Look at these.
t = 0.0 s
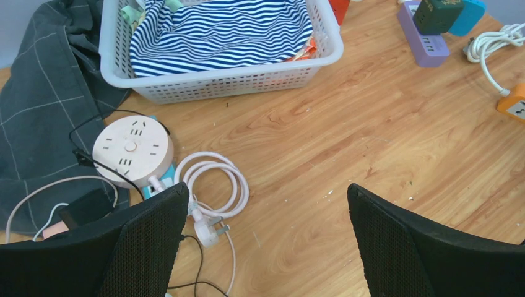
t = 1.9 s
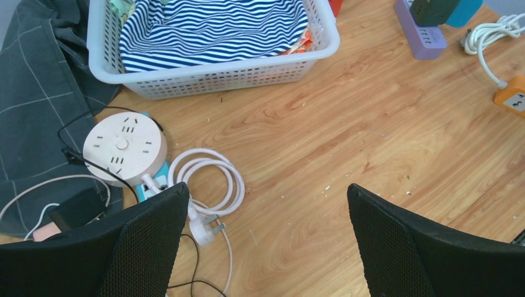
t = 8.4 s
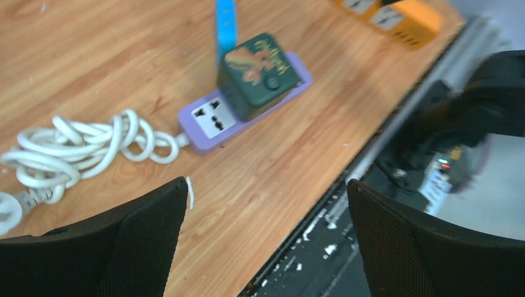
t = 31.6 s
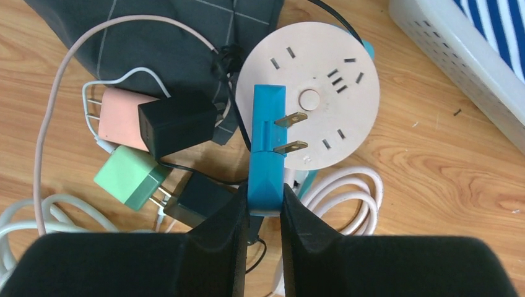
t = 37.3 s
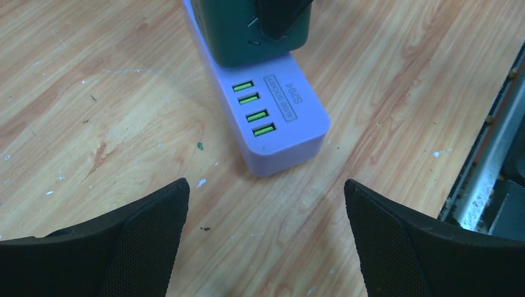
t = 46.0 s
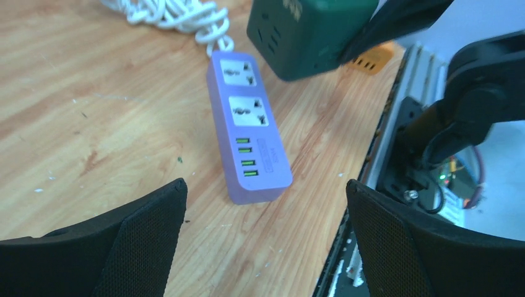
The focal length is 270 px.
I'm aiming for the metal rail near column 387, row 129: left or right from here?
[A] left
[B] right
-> [B] right
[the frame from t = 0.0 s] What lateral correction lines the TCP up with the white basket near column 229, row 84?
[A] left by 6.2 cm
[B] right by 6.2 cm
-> [A] left by 6.2 cm
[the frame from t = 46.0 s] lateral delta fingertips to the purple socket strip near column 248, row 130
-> left by 1.8 cm
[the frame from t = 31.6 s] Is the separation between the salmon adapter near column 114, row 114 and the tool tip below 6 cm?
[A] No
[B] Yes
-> [A] No
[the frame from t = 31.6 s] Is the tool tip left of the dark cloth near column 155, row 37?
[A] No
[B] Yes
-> [A] No
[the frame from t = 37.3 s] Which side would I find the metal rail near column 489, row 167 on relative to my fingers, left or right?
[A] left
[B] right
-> [B] right
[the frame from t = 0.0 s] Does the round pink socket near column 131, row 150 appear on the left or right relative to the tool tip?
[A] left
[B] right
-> [A] left
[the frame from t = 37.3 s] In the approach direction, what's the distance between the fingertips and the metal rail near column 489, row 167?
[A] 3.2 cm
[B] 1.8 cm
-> [A] 3.2 cm
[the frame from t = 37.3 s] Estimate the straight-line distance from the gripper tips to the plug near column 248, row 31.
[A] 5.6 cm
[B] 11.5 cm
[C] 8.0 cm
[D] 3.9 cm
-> [C] 8.0 cm
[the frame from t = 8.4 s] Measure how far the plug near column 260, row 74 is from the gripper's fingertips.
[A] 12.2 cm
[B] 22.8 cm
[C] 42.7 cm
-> [A] 12.2 cm
